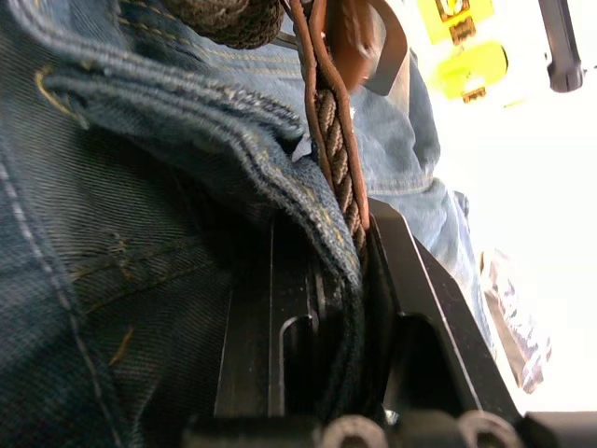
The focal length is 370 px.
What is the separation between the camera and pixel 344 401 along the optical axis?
0.205 ft

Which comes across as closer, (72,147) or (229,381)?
(229,381)

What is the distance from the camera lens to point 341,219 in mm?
65

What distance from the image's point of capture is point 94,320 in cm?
7.5

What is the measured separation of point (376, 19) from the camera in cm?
8.3

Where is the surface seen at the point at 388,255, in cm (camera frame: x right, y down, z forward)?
(1.5, 0.6, 6.4)

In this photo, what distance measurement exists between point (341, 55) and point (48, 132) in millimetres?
66

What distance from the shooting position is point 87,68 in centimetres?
6.6

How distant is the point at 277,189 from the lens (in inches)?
2.39

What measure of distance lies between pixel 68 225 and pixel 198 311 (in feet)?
0.11

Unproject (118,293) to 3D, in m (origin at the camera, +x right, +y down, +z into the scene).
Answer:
(-0.040, 0.016, 0.080)

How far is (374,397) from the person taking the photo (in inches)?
2.52

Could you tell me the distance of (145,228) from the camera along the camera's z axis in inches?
3.49

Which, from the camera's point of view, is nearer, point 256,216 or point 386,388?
point 386,388

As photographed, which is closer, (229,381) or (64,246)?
(229,381)

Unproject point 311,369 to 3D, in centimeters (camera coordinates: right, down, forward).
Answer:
(0.2, 2.5, 6.2)

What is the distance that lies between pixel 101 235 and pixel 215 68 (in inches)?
3.14

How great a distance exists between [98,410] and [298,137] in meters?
0.07

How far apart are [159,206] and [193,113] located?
0.04 metres

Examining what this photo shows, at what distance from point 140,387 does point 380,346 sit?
2.00 inches

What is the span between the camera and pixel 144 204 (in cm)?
9.0
